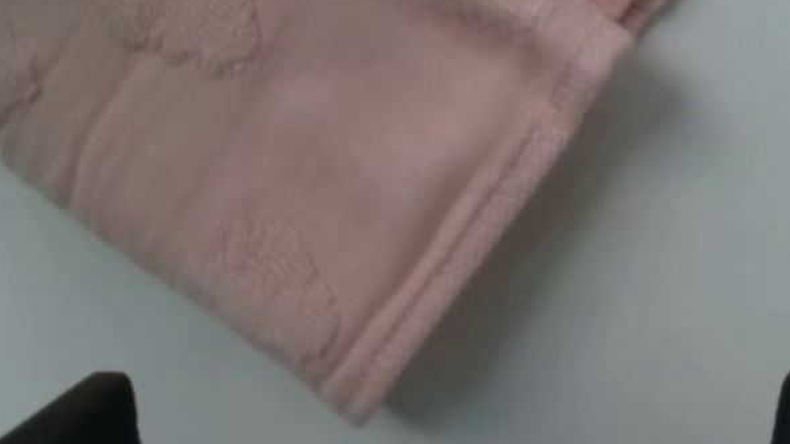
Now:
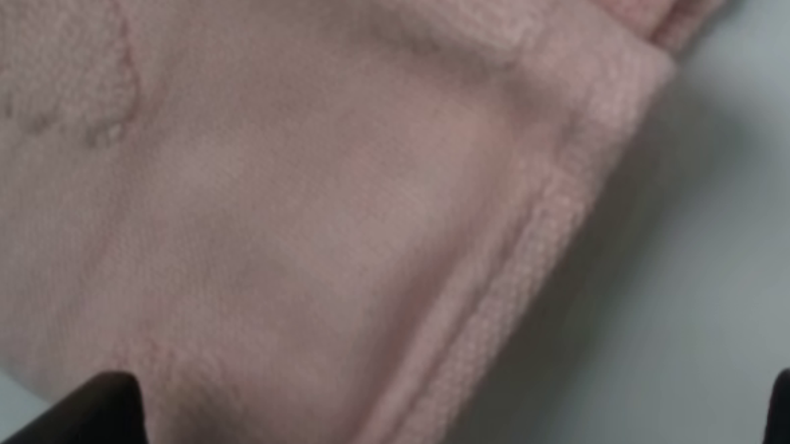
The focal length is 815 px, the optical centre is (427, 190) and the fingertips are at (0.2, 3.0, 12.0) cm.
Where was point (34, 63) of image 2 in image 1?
[184, 14]
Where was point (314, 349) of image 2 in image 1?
[370, 227]
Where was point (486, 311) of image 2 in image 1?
[495, 203]
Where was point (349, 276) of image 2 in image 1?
[401, 175]
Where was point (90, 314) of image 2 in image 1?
[204, 200]
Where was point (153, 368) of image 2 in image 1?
[249, 239]
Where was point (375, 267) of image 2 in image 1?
[421, 169]
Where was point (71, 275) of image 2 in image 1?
[193, 169]
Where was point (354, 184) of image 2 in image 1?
[410, 111]
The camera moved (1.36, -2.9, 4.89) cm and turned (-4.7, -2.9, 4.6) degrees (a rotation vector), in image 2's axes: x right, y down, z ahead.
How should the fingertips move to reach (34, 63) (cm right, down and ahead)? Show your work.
In image 1: (184, 14)
Lens distortion: small
Without the rotation = (184, 14) rotated by (4.7, 2.9, -4.6) degrees = (208, -36)
Parallax in x = 208 − 34 = 174 px
Pixels from centre = 208 − 427 = -219 px
Depth = (focal length × move right − pixels from centre × move ahead) ÷ parallax = (815 × 1.36 − (-219) × 4.89) ÷ 174 = (1108.4 − (-1070.91)) ÷ 174 = 2179.31 ÷ 174 = 12.5 cm
Right of the camera = (x − centre x) × depth ÷ focal length = (34 − 427) × 12.5 ÷ 815 = -6.0 cm
Down from the camera = (y − centre y) × depth ÷ focal length = (63 − 190) × 12.5 ÷ 815 = -1.9 cm
Offset = (right, down, depth) − fingertips = (-6.0, -1.9, 12.5) − (0.2, 3.0, 12.0) = (-6.2, -4.9, 0.5) cm
Between the fingers? no
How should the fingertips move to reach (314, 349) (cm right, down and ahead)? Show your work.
In image 1: (370, 227)
Lens distortion: small
Without the rotation = (370, 227) rotated by (4.7, 2.9, -4.6) degrees = (412, 163)
Parallax in y = 163 − 349 = -186 px
Pixels from centre = 163 − 190 = -27 px
Depth = (focal length × move down − pixels from centre × move ahead) ÷ parallax = (815 × (-2.9) − (-27) × 4.89) ÷ (-186) = (-2363.5 − (-132.03)) ÷ (-186) = -2231.47 ÷ (-186) = 12.0 cm
Right of the camera = (x − centre x) × depth ÷ focal length = (314 − 427) × 12.0 ÷ 815 = -1.7 cm
Down from the camera = (y − centre y) × depth ÷ focal length = (349 − 190) × 12.0 ÷ 815 = 2.3 cm
Offset = (right, down, depth) − fingertips = (-1.7, 2.3, 12.0) − (0.2, 3.0, 12.0) = (-1.9, -0.7, 0.0) cm
Between the fingers? yes
